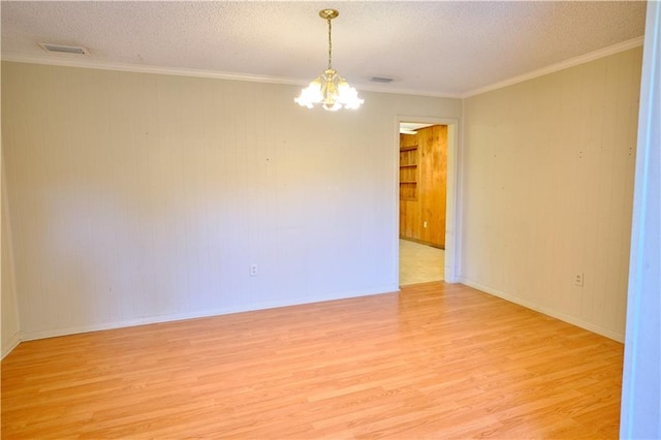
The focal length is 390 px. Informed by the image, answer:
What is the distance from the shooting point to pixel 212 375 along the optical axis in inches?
107

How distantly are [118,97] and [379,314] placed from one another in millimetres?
3179

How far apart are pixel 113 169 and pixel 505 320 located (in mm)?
3894

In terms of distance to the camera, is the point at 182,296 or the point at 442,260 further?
the point at 442,260

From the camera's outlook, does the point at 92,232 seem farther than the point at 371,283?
No

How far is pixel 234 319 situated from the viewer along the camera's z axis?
12.5 ft

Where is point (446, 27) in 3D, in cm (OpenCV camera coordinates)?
(79, -131, 264)

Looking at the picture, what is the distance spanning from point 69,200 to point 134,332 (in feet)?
4.23

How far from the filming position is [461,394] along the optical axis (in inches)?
96.2

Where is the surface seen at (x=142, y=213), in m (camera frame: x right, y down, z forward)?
(-1.76, -0.06, 3.61)

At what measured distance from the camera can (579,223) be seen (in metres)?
3.50

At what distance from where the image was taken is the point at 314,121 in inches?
163

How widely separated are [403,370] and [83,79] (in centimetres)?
356

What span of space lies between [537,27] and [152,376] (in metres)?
3.60

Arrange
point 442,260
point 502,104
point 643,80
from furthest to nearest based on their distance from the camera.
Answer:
point 442,260 → point 502,104 → point 643,80

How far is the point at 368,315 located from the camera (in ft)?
12.8

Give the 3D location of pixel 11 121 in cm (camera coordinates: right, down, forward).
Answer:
(-262, -81, 319)

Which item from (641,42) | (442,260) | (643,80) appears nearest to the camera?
(643,80)

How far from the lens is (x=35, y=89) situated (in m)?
3.23

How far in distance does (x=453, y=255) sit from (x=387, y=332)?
1.98m

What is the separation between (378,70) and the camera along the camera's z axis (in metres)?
3.70

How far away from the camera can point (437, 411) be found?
2266 mm

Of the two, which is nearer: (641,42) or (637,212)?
(637,212)
